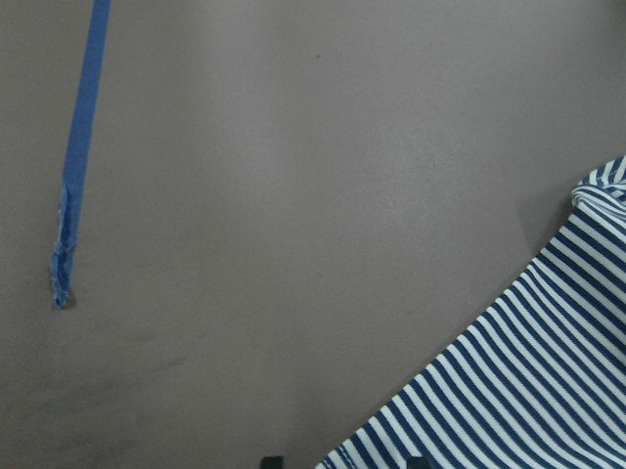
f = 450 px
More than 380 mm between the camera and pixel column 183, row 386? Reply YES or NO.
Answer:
NO
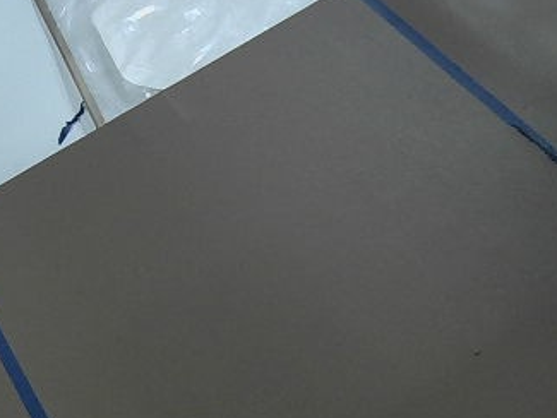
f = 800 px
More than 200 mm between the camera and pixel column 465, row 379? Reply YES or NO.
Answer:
YES
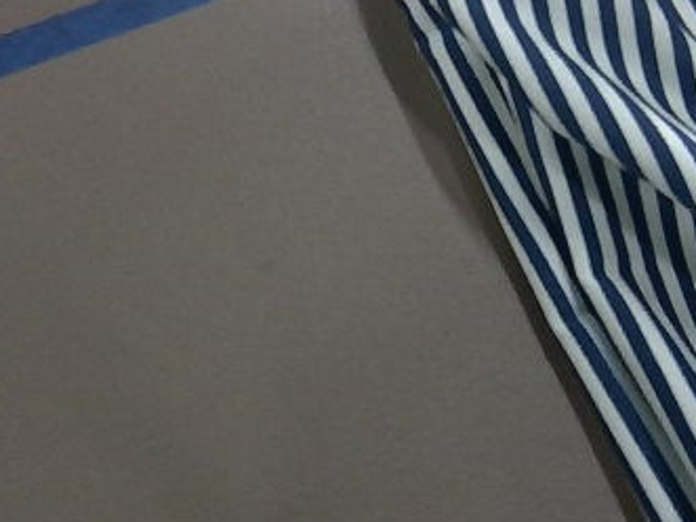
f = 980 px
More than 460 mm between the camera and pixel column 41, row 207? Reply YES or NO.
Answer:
NO
